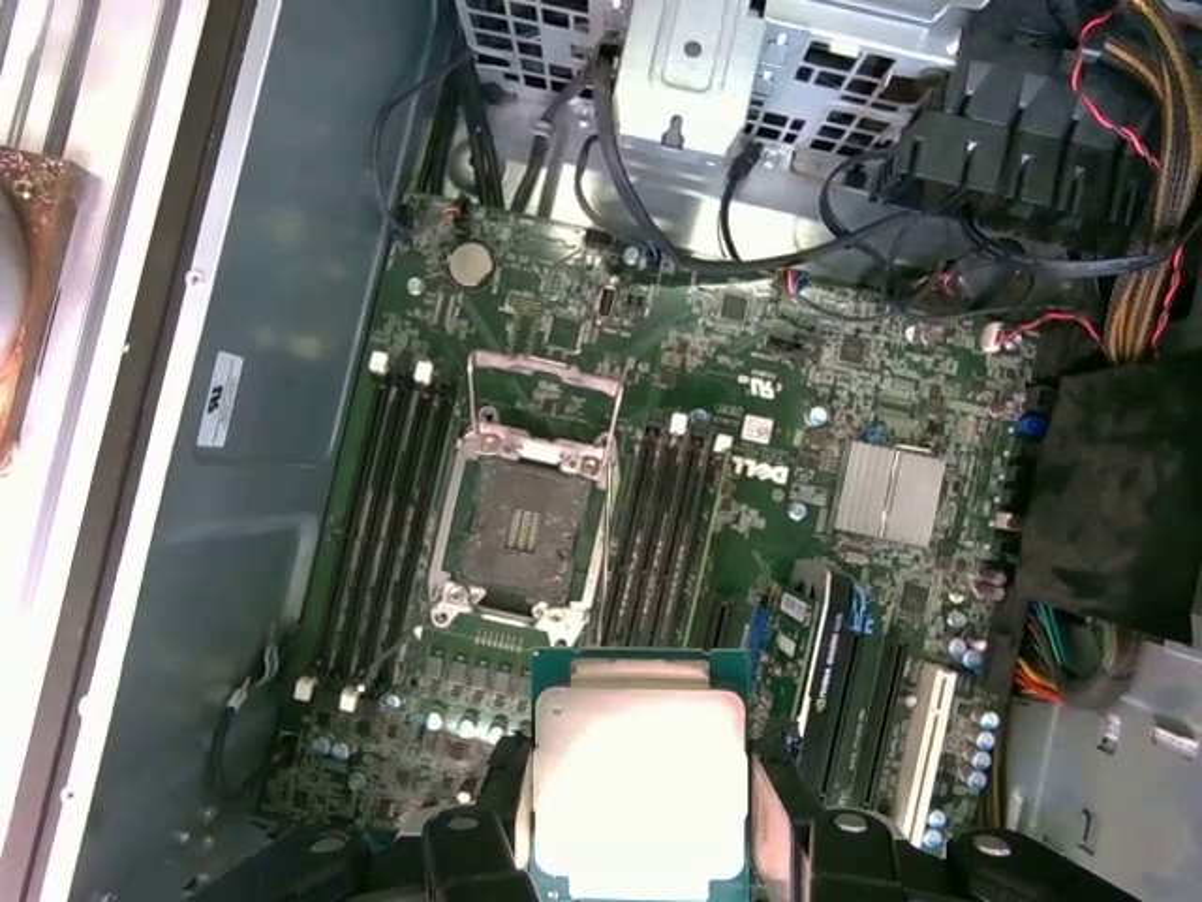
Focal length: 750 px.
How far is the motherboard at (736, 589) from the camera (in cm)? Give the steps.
Physical span ~ 30.6 cm
Opposite edges: (329, 504), (987, 642)
Span in pixels = sqrt((987 - 329)**2 + (642 - 504)**2) = 672 px
Distance from the camera = focal length * physical span / span in pixels = 750 * 30.6 / 672 = 34.2 cm
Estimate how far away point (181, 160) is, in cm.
19.3
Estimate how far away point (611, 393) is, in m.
0.343
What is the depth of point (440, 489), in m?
0.341
